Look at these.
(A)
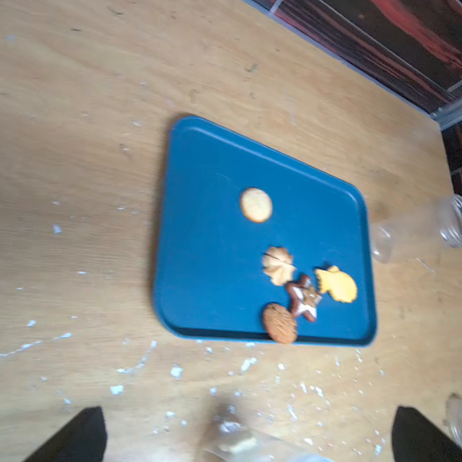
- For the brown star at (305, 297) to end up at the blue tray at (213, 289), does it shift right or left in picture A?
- left
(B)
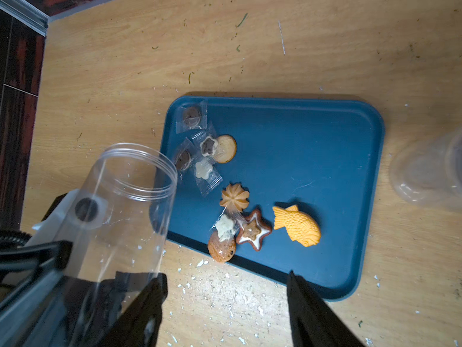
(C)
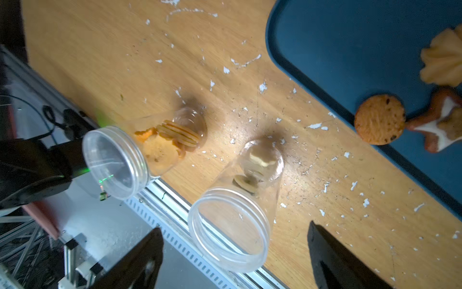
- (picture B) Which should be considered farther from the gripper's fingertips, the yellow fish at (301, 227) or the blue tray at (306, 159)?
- the blue tray
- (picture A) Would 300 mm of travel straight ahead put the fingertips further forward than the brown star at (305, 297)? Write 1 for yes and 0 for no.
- 1
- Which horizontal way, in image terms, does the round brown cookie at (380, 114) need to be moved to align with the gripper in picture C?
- left
